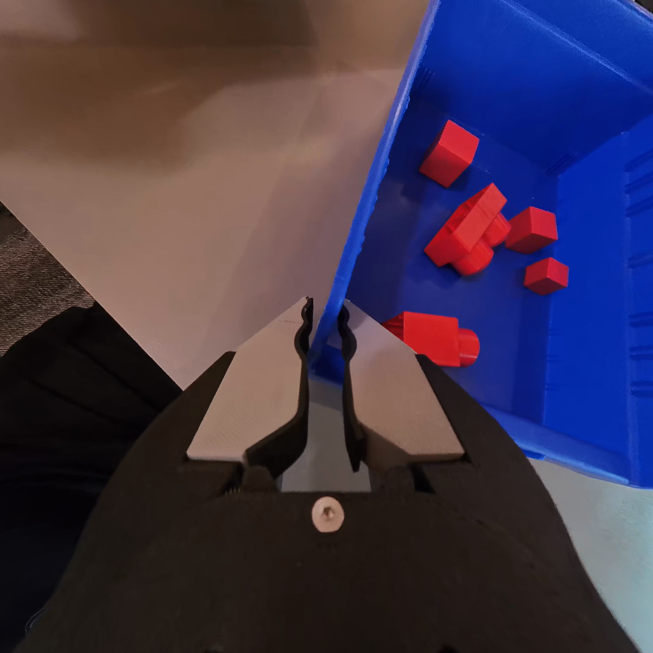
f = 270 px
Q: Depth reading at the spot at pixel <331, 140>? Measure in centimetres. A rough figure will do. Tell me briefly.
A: About 23 centimetres from the camera.
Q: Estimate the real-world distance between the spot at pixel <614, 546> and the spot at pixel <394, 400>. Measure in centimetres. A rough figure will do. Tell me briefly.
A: 27 centimetres or so.
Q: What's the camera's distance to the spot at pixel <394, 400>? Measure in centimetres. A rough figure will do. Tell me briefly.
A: Estimated at 8 centimetres.
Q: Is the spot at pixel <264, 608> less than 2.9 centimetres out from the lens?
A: No
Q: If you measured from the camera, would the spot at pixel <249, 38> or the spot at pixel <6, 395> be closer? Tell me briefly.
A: The spot at pixel <249, 38>, it seems.
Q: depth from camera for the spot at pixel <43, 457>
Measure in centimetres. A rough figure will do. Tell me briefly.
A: Around 25 centimetres.
